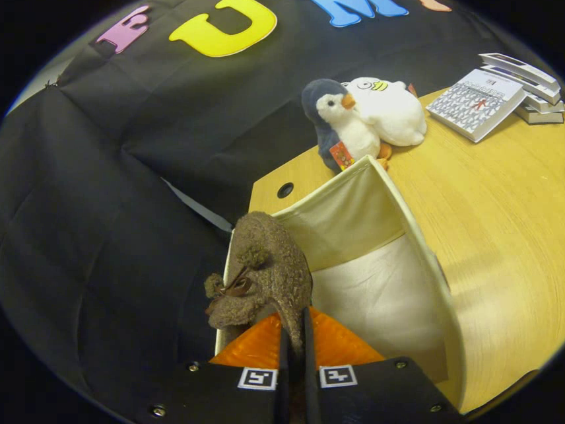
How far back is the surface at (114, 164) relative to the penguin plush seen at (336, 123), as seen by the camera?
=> around 26.4 centimetres
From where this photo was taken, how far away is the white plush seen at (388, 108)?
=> around 31.5 centimetres
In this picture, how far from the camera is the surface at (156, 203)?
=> around 70.6 centimetres
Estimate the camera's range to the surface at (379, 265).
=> around 27.5 centimetres
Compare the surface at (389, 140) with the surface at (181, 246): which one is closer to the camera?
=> the surface at (389, 140)
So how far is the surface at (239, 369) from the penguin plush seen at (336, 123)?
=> around 38.6 centimetres
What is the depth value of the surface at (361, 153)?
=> around 35.6 centimetres
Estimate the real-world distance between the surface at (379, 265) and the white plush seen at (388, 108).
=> around 30.9 centimetres
